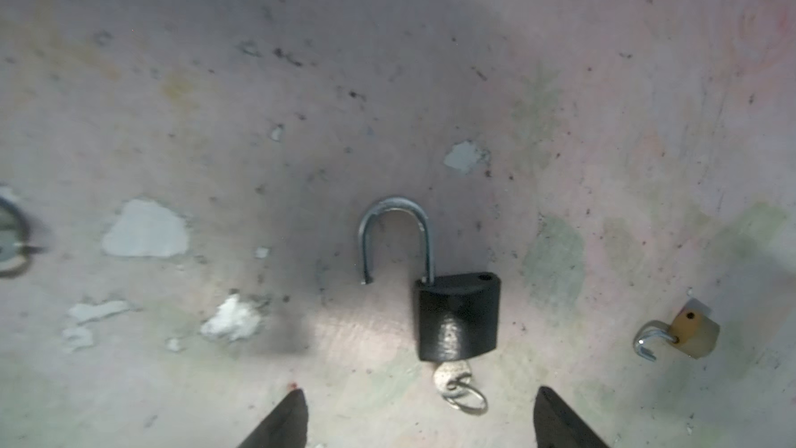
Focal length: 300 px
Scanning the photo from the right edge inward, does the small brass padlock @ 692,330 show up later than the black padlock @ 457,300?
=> no
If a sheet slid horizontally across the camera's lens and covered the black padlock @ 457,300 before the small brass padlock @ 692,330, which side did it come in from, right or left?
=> left
